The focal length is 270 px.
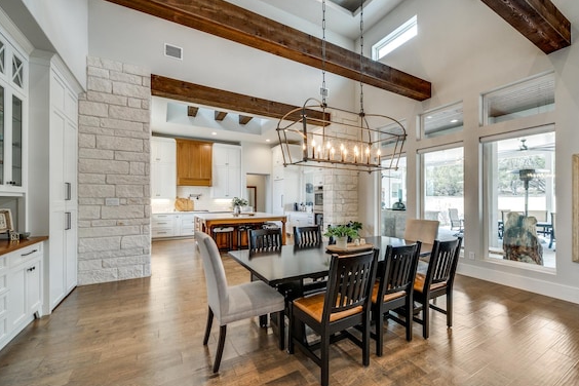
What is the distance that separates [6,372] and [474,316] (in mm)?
4048

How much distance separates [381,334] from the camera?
2.04 meters

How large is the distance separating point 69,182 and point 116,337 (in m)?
2.21

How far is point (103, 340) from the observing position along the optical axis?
7.74 feet

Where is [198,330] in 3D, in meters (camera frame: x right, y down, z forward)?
(-0.86, 1.32, 2.52)

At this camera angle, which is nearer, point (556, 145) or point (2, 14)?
point (2, 14)

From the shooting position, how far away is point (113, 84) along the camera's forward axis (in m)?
4.09

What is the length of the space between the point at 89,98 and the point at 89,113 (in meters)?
0.22

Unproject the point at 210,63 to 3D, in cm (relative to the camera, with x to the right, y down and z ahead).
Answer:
(-137, -227, 481)

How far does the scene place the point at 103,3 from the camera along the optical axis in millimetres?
3959

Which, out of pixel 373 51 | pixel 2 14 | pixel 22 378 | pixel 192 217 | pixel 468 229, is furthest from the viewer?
pixel 192 217

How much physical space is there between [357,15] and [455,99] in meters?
2.73

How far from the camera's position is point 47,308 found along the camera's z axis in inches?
113

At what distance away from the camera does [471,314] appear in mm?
2738

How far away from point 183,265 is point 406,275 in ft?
13.5

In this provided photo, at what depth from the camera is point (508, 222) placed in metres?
3.86

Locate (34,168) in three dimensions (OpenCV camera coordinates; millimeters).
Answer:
(-2683, -246, 2909)

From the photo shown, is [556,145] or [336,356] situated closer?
[336,356]

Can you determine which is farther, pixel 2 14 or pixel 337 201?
pixel 337 201

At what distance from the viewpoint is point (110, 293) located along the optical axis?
11.5 ft

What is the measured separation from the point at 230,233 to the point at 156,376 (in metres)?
4.58

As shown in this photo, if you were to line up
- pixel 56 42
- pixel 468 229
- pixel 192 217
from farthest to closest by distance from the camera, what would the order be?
pixel 192 217, pixel 468 229, pixel 56 42

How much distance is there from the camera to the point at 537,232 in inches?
141
